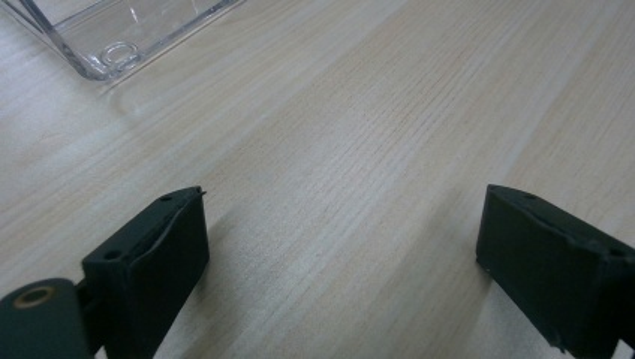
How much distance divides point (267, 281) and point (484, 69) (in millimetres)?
131

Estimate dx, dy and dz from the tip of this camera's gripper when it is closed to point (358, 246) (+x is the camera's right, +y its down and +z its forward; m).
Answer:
(0.004, 0.014, -0.007)

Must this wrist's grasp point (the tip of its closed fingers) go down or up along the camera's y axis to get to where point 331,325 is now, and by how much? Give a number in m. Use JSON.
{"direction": "down", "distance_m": 0.035}

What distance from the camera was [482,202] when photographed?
115 millimetres

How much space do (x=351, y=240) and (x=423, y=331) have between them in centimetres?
3.4

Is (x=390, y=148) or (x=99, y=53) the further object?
(x=99, y=53)

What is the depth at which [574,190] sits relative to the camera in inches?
4.61

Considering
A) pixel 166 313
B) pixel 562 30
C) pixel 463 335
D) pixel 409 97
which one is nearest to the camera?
pixel 166 313

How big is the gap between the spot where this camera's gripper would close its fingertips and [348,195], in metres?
0.003

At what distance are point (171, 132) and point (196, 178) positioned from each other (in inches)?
0.98

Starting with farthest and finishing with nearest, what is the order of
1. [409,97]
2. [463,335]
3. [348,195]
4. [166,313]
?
[409,97]
[348,195]
[463,335]
[166,313]

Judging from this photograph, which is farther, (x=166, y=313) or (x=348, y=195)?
(x=348, y=195)

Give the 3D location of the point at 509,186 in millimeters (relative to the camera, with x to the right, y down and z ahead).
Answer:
(70, 2, 118)

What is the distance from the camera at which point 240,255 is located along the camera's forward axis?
0.345 feet

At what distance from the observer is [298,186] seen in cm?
11.7

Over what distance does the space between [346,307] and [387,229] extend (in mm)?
29

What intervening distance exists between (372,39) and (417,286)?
0.114 metres

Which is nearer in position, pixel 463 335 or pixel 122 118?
pixel 463 335

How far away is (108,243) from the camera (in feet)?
0.204

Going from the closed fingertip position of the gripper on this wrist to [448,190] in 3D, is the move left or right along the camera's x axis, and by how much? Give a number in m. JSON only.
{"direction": "right", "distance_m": 0.038}

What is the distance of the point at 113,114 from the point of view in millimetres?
132

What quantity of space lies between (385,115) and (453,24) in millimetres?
71

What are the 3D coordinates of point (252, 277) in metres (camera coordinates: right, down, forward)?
(-0.021, 0.031, 0.102)

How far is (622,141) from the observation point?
0.419 ft

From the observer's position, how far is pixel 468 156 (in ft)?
0.407

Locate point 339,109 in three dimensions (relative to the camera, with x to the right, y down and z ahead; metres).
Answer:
(0.009, -0.029, 0.134)

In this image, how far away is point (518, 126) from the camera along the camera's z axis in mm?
131
